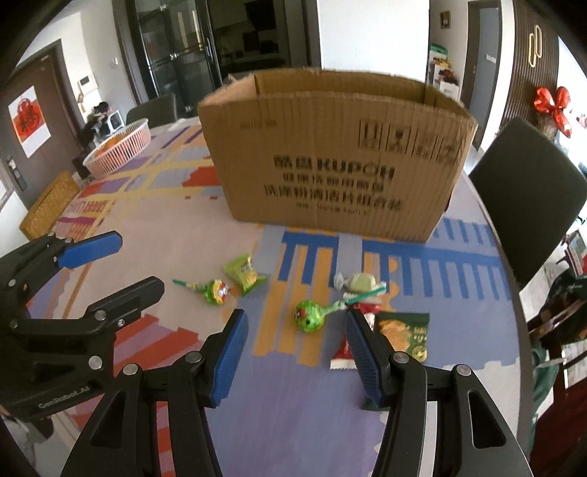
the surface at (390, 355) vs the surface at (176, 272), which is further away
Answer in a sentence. Between the surface at (390, 355) and the surface at (176, 272), the greater distance from the camera belongs to the surface at (176, 272).
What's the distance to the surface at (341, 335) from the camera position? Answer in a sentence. The distance between the lens and the surface at (341, 335) is 7.1 inches.
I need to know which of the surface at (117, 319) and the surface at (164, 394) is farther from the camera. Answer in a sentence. Of the surface at (117, 319) and the surface at (164, 394), the more distant from the viewpoint is the surface at (117, 319).
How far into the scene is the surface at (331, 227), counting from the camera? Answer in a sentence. In camera coordinates, the surface at (331, 227) has a depth of 9.6 inches.
